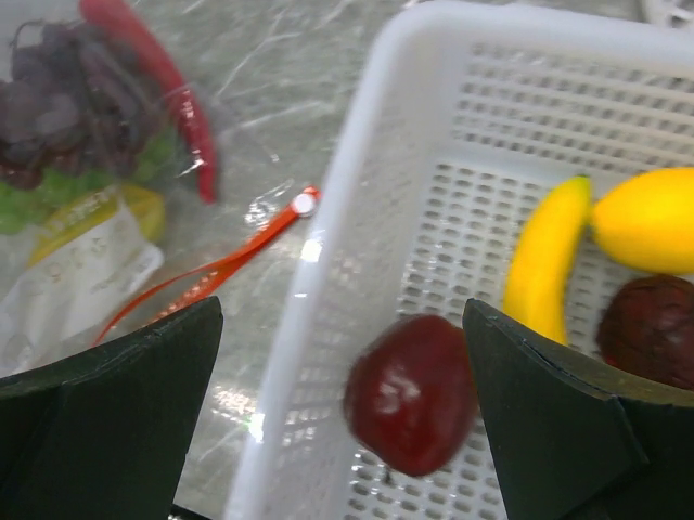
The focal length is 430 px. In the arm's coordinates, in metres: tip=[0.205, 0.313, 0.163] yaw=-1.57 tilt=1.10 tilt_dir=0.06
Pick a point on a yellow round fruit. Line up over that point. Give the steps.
Yellow round fruit: pixel (651, 217)
Spot straight below the gripper: (374, 330)
Gap right in the image ~ 0.157 m
Gap up in the image ~ 0.058 m
Image right, in the arm's axes = (cos(yaw), sin(yaw)) = (cos(-1.57), sin(-1.57)) = (0.001, -1.000)
Image up, in the arm's axes = (-sin(yaw), cos(yaw)) = (1.000, 0.001)
Move = gap right * image right + gap up * image up = 0.157 * (0.001, -1.000) + 0.058 * (1.000, 0.001) = (0.058, -0.157) m
Target = tip + move = (0.205, 0.313) + (0.058, -0.157) = (0.263, 0.156) m
Length of the move = sqrt(0.058**2 + (-0.157)**2) = 0.167 m
Already lined up (within 0.02 m)? 0.167 >= 0.02, so no
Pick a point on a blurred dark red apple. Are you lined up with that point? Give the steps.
Blurred dark red apple: pixel (412, 392)
Spot straight below the gripper: (374, 330)
Gap right in the image ~ 0.024 m
Gap up in the image ~ -0.034 m
Image right, in the arm's axes = (cos(yaw), sin(yaw)) = (cos(-1.57), sin(-1.57)) = (0.001, -1.000)
Image up, in the arm's axes = (-sin(yaw), cos(yaw)) = (1.000, 0.001)
Move = gap right * image right + gap up * image up = 0.024 * (0.001, -1.000) + (-0.034) * (1.000, 0.001) = (-0.034, -0.024) m
Target = tip + move = (0.205, 0.313) + (-0.034, -0.024) = (0.171, 0.289) m
Length of the move = sqrt((-0.034)**2 + (-0.024)**2) = 0.042 m
Lined up (within 0.02 m)? 0.042 >= 0.02, so no
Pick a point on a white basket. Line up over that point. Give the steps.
White basket: pixel (325, 249)
Spot straight below the gripper: (374, 330)
Gap right in the image ~ -0.016 m
Gap up in the image ~ 0.034 m
Image right, in the arm's axes = (cos(yaw), sin(yaw)) = (cos(-1.57), sin(-1.57)) = (0.001, -1.000)
Image up, in the arm's axes = (-sin(yaw), cos(yaw)) = (1.000, 0.001)
Move = gap right * image right + gap up * image up = -0.016 * (0.001, -1.000) + 0.034 * (1.000, 0.001) = (0.034, 0.016) m
Target = tip + move = (0.205, 0.313) + (0.034, 0.016) = (0.239, 0.329) m
Length of the move = sqrt(0.034**2 + 0.016**2) = 0.038 m
Already lined up (within 0.02 m)? 0.038 >= 0.02, so no
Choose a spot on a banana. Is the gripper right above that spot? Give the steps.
Banana: pixel (548, 255)
Spot straight below the gripper: (374, 330)
Gap right in the image ~ 0.107 m
Gap up in the image ~ 0.043 m
Image right, in the arm's axes = (cos(yaw), sin(yaw)) = (cos(-1.57), sin(-1.57)) = (0.001, -1.000)
Image up, in the arm's axes = (-sin(yaw), cos(yaw)) = (1.000, 0.001)
Move = gap right * image right + gap up * image up = 0.107 * (0.001, -1.000) + 0.043 * (1.000, 0.001) = (0.043, -0.107) m
Target = tip + move = (0.205, 0.313) + (0.043, -0.107) = (0.248, 0.206) m
Length of the move = sqrt(0.043**2 + (-0.107)**2) = 0.115 m
Lined up (within 0.02 m)? 0.115 >= 0.02, so no
